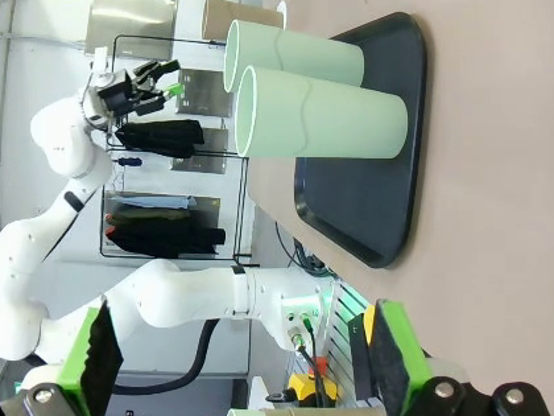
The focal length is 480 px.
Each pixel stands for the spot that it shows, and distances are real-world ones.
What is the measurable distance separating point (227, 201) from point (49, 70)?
203.7 cm

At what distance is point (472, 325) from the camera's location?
34.7 centimetres

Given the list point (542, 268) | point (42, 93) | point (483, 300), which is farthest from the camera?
point (42, 93)

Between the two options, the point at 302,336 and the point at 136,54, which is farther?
the point at 136,54

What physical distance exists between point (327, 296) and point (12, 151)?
389.4 centimetres

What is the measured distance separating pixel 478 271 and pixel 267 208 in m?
0.648

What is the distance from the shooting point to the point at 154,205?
3.941 metres

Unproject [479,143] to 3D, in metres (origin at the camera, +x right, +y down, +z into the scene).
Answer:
(0.160, -0.049, 0.353)

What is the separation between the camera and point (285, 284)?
0.993 m

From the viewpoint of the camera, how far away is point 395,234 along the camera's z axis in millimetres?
468

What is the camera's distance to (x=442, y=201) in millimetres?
401

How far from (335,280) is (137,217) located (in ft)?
10.538

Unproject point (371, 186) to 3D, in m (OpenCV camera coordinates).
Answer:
(0.106, -0.023, 0.531)

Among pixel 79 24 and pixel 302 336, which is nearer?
pixel 302 336

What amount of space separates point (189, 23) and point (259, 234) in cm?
203.0

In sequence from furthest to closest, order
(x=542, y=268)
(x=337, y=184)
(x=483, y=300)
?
(x=337, y=184) → (x=483, y=300) → (x=542, y=268)

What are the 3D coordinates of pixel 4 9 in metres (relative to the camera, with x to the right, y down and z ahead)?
(-2.405, -1.746, 3.514)

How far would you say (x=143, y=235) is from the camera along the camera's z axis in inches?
154.46

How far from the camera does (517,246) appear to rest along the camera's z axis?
0.306 meters

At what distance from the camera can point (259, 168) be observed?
105.7 cm

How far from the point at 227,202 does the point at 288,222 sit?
11.403ft

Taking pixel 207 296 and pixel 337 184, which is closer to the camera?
pixel 337 184

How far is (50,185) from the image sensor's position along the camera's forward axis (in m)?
3.989
